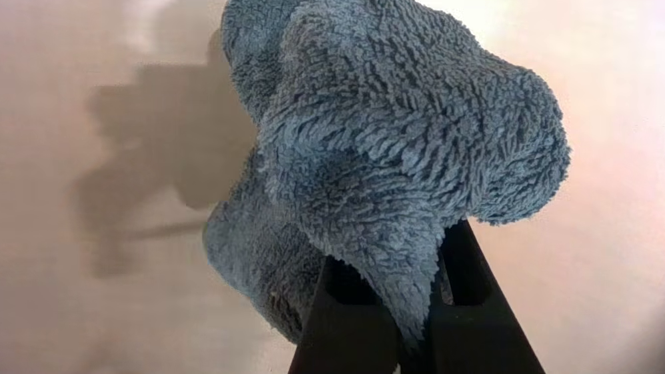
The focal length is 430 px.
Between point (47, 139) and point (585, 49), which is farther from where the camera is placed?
point (585, 49)

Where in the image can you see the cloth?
(391, 145)

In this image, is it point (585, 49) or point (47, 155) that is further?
point (585, 49)

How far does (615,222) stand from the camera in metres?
0.369

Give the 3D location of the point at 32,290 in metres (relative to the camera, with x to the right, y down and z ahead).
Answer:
(-0.164, 0.057, 0.243)

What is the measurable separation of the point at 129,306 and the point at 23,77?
0.452 feet

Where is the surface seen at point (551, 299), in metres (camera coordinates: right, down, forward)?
(0.205, 0.106, 0.389)

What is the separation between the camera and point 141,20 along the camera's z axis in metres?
0.205

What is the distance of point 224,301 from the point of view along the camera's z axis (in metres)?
0.283

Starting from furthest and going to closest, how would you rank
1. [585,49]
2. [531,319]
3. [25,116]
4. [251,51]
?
1. [531,319]
2. [585,49]
3. [25,116]
4. [251,51]

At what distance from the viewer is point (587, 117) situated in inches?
12.20

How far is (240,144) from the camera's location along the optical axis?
24.3cm

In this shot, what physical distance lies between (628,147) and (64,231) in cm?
40.1

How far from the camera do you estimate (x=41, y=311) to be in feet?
0.819

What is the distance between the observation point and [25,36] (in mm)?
195

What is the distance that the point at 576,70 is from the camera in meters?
0.289

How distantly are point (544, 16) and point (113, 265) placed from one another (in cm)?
30.1

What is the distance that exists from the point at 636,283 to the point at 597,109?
20.8 centimetres
